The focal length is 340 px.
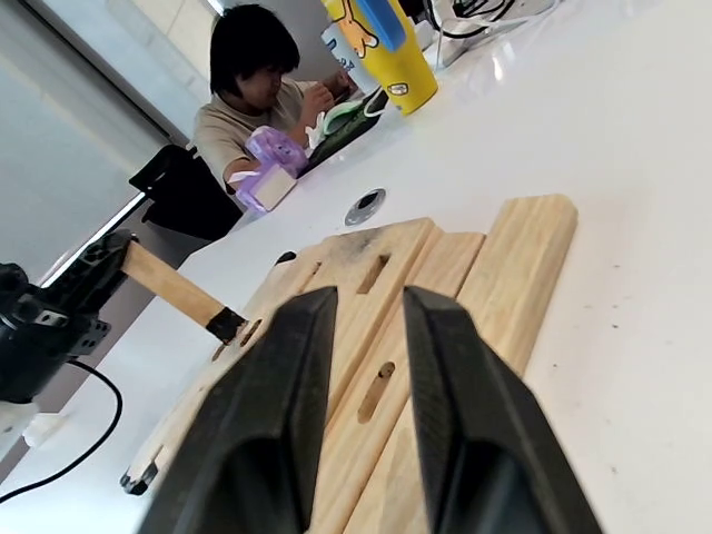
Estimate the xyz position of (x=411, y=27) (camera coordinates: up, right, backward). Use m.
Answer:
(0.358, 0.070, -0.470)

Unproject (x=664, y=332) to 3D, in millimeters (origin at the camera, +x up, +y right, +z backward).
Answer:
(-18, 113, -125)

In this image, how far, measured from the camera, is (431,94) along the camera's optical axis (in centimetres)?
50.9

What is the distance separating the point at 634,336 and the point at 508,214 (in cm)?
8.6

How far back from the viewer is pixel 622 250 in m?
0.156

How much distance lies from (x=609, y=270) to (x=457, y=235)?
79 millimetres

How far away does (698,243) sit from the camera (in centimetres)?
13.7

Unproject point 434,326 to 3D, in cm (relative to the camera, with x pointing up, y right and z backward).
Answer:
(-0.9, 1.6, -7.2)

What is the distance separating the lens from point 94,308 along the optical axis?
269 millimetres

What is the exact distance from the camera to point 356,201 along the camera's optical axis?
40.7 cm

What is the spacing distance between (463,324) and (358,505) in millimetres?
104

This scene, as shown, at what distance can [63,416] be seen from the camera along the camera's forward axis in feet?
2.113

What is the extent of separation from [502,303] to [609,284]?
4.6 cm

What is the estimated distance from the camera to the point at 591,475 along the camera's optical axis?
113 millimetres

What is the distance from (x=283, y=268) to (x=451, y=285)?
0.685ft

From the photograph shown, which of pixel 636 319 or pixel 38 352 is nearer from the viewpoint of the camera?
pixel 636 319

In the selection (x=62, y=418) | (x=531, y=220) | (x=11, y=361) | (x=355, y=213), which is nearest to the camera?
(x=531, y=220)

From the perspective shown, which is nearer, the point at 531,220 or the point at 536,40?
the point at 531,220

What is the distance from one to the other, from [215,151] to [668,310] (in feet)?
3.291

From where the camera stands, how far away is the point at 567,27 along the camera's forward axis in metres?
0.360

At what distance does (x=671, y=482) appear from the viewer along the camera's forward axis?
0.099 meters

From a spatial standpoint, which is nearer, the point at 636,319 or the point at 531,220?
the point at 636,319

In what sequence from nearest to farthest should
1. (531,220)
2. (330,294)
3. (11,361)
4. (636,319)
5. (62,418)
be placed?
1. (330,294)
2. (636,319)
3. (531,220)
4. (11,361)
5. (62,418)
